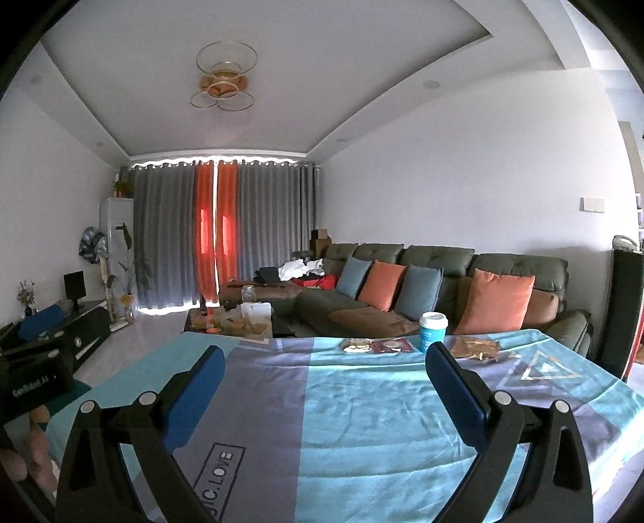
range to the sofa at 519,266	1.21 metres.
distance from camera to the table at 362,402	0.31 metres.
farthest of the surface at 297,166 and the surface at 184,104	The surface at 297,166.
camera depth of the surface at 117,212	2.50 metres.
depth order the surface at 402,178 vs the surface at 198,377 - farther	The surface at 402,178.
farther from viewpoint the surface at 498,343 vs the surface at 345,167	The surface at 345,167.
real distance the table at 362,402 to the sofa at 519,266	1.50 metres.
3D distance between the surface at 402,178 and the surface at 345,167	1.27 metres.
